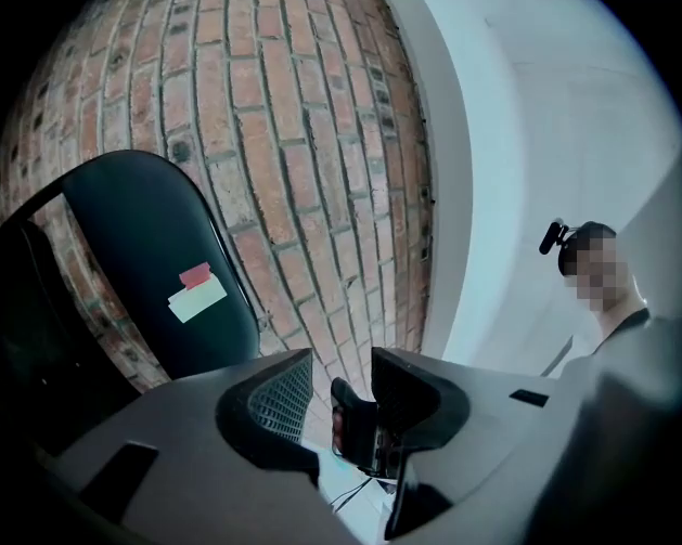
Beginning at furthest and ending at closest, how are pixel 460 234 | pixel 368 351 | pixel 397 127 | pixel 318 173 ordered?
pixel 368 351, pixel 460 234, pixel 397 127, pixel 318 173

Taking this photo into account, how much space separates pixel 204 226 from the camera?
183mm

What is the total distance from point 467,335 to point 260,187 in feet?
3.309

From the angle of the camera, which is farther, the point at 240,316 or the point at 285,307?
the point at 285,307

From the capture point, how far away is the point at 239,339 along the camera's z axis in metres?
0.236

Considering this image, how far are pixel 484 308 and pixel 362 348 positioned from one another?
2.369ft

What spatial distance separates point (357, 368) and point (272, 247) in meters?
0.488

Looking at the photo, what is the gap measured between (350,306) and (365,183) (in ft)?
0.941

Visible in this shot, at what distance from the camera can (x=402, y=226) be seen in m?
0.408

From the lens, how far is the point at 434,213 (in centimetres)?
44.1

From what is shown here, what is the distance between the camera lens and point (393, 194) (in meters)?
0.359

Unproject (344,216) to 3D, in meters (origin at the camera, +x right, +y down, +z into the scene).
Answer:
(0.006, -0.113, 0.317)

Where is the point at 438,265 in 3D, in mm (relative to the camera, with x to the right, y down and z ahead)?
(301, -19, 464)

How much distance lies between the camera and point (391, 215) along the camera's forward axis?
1.236ft

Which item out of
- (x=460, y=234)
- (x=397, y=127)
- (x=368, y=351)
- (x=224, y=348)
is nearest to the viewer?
(x=224, y=348)

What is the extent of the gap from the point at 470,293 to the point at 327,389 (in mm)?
574

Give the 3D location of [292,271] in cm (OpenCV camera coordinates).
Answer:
(-9.2, -0.2, 30.1)

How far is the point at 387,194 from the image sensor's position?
351 mm

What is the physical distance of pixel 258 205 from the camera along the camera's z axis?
0.235m

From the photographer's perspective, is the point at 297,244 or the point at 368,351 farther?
the point at 368,351

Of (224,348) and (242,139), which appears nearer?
(242,139)

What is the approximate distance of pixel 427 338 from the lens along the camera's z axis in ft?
2.050

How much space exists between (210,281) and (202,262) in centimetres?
2.8
